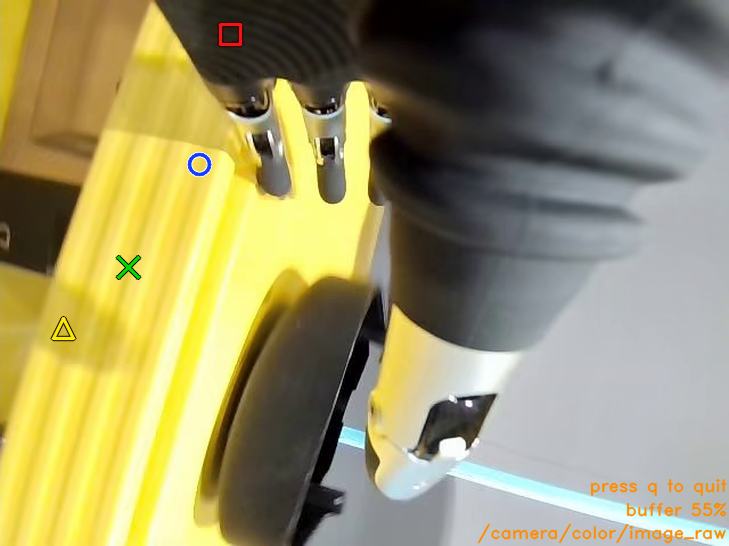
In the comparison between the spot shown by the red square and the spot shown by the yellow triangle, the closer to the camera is the spot shown by the red square.
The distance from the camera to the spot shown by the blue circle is 0.114 meters.
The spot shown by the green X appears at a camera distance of 0.110 meters.
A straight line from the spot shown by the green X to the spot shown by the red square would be 0.078 meters long.
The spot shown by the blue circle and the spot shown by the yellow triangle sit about 0.068 meters from each other.
